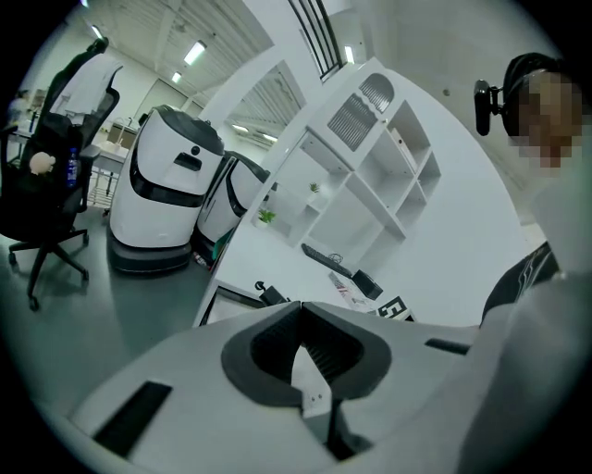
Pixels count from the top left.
What is the depth value of pixel (326,190)?
A. 13.9 in B. 27.3 in C. 53.4 in D. 7.1 in
Answer:
B. 27.3 in
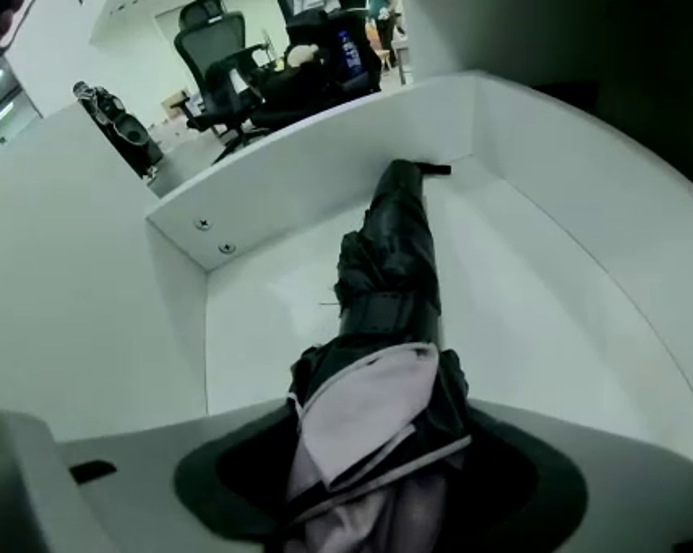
What is the depth value of pixel (354,467)?
A. 0.7 in B. 0.3 in C. 2.6 in D. 1.3 in
Answer:
C. 2.6 in
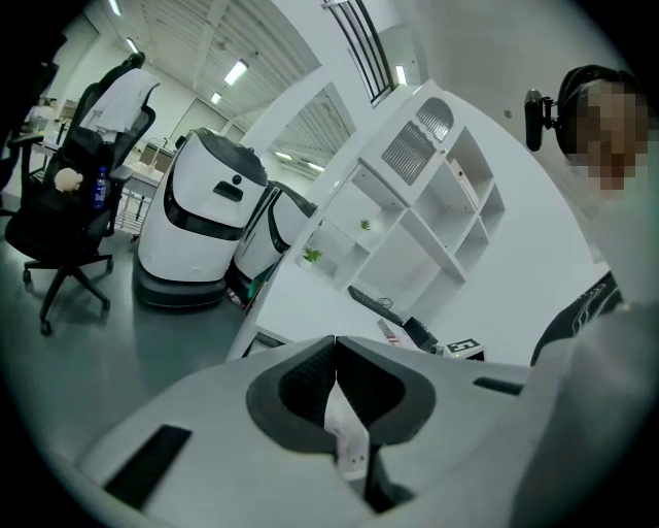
What is the depth value of pixel (427,210)?
A. 60.7 in B. 20.4 in C. 11.8 in D. 35.2 in
Answer:
D. 35.2 in
